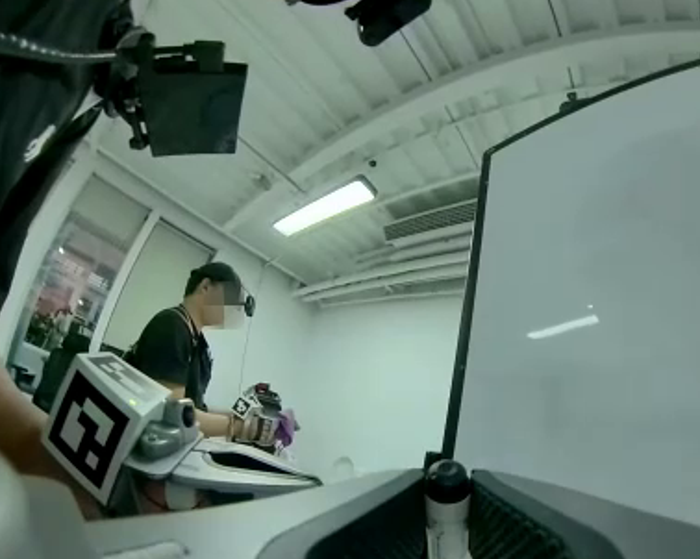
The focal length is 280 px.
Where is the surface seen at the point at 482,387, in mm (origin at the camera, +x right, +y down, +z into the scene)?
(152, 128, 286)

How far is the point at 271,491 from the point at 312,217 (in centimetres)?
251.9

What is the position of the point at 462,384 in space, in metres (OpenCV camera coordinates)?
(0.138, 0.132, 0.317)

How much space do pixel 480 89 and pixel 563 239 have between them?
1.39m

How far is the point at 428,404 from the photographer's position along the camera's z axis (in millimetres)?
2443

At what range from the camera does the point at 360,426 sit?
9.545ft

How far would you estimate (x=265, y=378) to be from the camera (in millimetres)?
3735

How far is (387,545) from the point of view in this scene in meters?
0.06

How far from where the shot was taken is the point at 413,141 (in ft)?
6.21

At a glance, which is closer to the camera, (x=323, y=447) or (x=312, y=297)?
(x=323, y=447)

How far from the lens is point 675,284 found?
14.2 cm

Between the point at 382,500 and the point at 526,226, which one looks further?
the point at 526,226

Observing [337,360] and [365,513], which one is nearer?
[365,513]

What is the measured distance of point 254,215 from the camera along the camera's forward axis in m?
3.06

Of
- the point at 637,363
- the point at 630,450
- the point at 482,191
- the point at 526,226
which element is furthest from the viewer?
the point at 482,191

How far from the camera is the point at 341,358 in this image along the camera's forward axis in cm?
359.1

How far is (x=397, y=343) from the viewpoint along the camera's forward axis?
3068 millimetres

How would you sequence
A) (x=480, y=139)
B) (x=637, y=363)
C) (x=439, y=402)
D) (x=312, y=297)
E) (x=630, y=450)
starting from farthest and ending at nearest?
1. (x=312, y=297)
2. (x=439, y=402)
3. (x=480, y=139)
4. (x=637, y=363)
5. (x=630, y=450)

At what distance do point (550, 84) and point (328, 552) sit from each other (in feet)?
6.21

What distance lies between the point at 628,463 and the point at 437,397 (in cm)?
255.8

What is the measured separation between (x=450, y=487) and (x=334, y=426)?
3521mm

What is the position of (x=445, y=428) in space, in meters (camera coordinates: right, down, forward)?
(0.112, 0.188, 0.305)

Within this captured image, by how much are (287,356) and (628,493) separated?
13.633ft
